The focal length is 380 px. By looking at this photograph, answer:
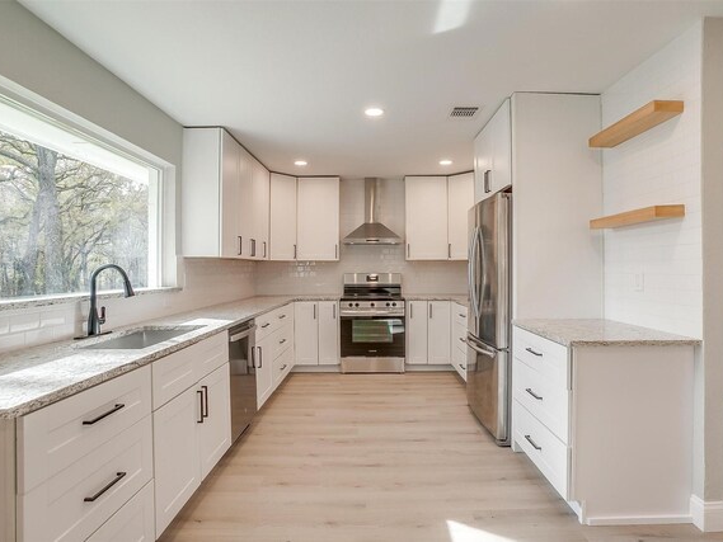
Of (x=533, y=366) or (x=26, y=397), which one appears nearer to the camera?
(x=26, y=397)

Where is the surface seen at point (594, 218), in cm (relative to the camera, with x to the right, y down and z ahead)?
(156, -35, 250)

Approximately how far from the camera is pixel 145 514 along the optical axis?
158cm

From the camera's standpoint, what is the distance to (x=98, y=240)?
2.43 meters

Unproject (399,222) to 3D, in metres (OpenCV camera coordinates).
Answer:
(0.51, -0.63, 4.99)

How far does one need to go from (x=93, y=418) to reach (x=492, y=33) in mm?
2327

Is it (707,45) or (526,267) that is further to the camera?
(526,267)

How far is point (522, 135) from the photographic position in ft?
8.22

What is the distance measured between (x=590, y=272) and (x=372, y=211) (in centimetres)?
289

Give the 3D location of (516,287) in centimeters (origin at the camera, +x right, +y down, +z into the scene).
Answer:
(104, 11, 252)

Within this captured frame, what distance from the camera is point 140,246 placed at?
2.88 metres

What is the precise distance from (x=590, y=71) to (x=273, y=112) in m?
2.09

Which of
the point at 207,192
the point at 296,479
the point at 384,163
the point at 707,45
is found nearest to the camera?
the point at 707,45

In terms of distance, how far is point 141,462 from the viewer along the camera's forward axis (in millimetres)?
1567

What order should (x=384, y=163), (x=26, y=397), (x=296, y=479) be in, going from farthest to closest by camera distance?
(x=384, y=163) → (x=296, y=479) → (x=26, y=397)

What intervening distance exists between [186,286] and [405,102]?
2.25 m

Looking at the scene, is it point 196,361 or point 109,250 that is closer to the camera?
point 196,361

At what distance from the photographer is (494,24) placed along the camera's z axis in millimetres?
1792

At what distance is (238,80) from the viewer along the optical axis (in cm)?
235

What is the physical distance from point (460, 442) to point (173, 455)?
1.86 metres

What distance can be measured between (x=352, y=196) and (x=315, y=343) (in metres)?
1.95

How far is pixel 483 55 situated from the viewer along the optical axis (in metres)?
2.05

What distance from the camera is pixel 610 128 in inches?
84.1
